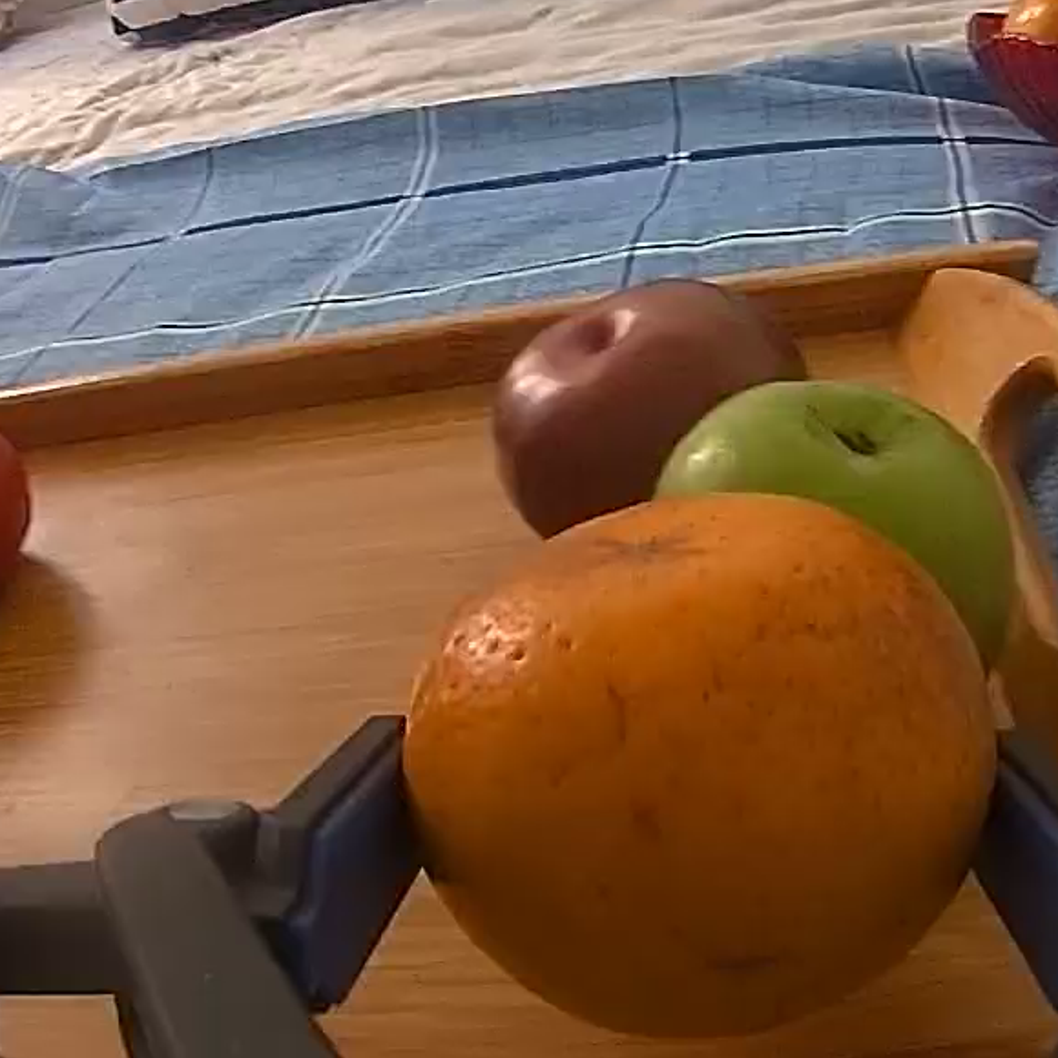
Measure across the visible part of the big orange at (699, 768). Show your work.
True size ≈ 5.2 cm
Edges: (433, 878), (974, 656)
Size in pixels = sqrt((974 - 433)^2 + (878 - 656)^2) = 585 px
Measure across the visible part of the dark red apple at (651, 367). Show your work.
True size ≈ 6.1 cm
Edges: (501, 485), (743, 297)
Size in pixels = sqrt((743 - 501)^2 + (485 - 297)^2) = 306 px
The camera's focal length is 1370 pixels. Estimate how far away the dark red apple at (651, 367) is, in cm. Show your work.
Depth = focal length * true size / size in pixels = 1370 * 6.1 / 306 = 27.3 cm
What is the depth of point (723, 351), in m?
0.260
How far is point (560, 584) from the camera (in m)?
0.118
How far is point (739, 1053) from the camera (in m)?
0.150
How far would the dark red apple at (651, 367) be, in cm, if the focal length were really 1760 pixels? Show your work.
Depth = focal length * true size / size in pixels = 1760 * 6.1 / 306 = 35.1 cm
